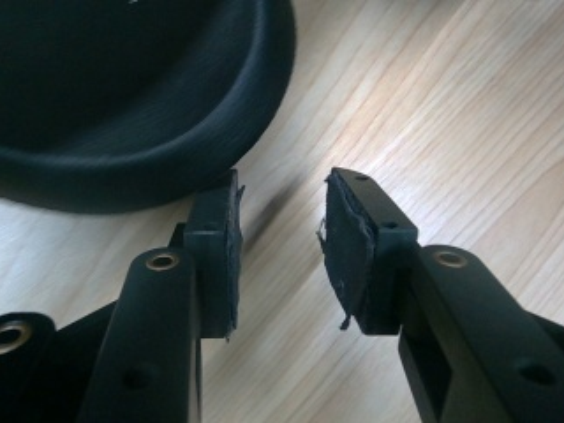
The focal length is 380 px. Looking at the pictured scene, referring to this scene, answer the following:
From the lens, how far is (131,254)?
110mm

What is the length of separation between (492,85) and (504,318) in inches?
3.80

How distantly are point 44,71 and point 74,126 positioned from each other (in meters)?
0.01

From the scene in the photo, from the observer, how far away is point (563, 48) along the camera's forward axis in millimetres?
132

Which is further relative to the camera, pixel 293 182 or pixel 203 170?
pixel 293 182

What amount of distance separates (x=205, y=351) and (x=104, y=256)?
0.04 m

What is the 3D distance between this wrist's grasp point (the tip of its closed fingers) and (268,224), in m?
0.01

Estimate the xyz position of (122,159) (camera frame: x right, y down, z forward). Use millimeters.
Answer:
(-30, -10, 69)

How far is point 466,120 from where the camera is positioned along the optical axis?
12.6 centimetres

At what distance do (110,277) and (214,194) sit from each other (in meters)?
0.05

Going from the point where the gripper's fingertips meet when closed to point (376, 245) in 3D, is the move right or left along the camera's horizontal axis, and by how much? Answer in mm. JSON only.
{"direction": "right", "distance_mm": 19}

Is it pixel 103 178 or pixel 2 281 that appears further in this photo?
pixel 2 281

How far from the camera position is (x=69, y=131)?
0.248ft

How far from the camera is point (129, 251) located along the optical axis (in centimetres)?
11.0

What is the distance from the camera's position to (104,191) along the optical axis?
7.1 centimetres

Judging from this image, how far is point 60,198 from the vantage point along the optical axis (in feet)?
0.23

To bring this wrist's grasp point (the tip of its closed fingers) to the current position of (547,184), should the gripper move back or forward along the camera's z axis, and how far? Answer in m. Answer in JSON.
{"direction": "forward", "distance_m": 0.020}

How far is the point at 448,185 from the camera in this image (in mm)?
124

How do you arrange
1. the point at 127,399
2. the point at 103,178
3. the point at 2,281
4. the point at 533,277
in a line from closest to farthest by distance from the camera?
the point at 127,399 < the point at 103,178 < the point at 2,281 < the point at 533,277

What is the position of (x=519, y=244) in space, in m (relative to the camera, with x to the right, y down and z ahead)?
(0.075, 0.010, 0.125)

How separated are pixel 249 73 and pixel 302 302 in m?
0.07

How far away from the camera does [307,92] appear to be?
0.393ft

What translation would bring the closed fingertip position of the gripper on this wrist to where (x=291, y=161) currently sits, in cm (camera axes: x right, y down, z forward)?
(0.5, -1.1, 1.0)

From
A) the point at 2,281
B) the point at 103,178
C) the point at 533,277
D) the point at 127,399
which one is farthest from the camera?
the point at 533,277

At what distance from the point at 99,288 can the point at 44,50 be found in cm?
6.4

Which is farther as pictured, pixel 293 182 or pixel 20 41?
pixel 293 182

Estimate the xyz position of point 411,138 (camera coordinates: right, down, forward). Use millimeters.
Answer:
(41, -23, 123)
